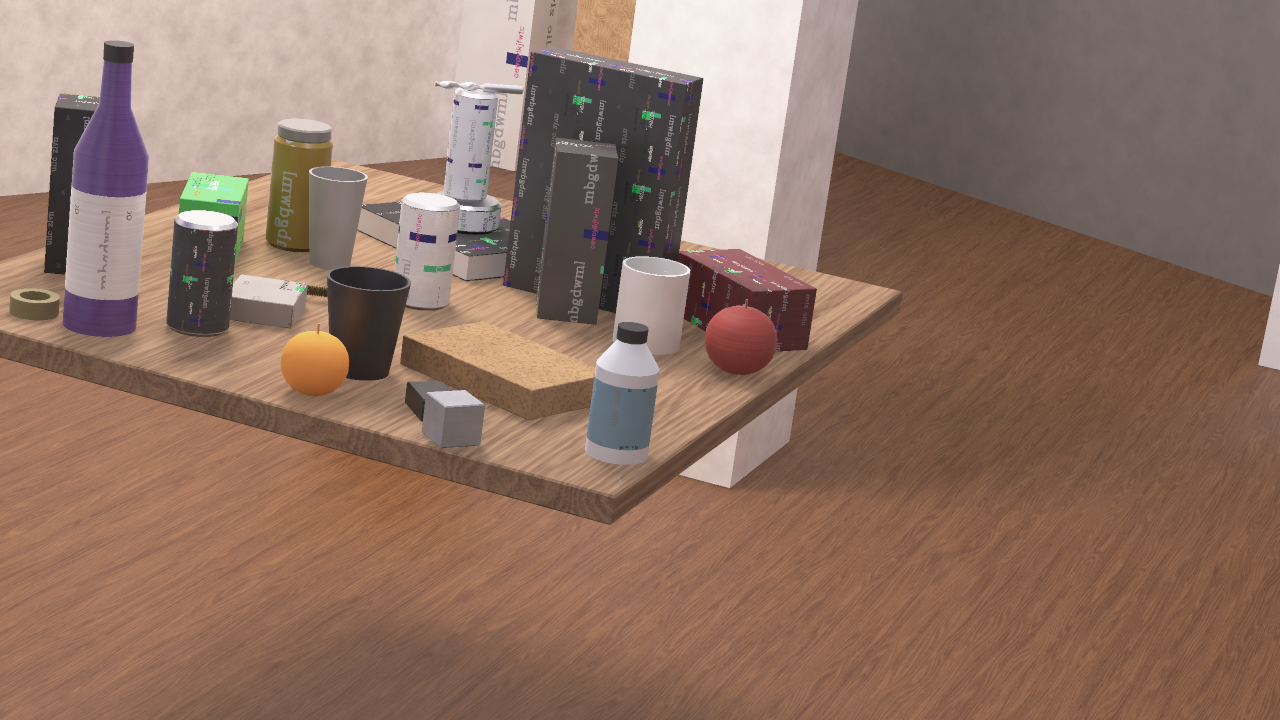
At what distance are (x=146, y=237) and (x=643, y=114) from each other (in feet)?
2.01

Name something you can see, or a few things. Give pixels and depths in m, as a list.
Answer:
- can (201, 273): 2.667 m

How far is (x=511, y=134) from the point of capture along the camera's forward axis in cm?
611.3

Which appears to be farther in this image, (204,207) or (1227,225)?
(1227,225)

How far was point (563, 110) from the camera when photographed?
2.94 metres

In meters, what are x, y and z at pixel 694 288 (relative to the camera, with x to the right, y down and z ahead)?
(0.063, -0.083, 2.969)

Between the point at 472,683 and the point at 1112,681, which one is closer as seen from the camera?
the point at 472,683

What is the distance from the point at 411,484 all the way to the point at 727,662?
729 millimetres

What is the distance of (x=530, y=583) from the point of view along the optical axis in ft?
12.24

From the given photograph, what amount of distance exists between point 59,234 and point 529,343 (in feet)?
1.80

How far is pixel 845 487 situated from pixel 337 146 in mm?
2070

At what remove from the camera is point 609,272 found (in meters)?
2.97

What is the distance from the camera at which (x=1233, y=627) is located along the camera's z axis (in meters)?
3.93

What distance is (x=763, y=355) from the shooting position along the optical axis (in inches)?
109.61

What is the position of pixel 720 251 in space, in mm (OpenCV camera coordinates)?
(95, -128, 3017)

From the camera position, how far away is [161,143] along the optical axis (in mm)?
5590

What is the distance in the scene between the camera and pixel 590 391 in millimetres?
2633

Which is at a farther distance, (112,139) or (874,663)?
(874,663)
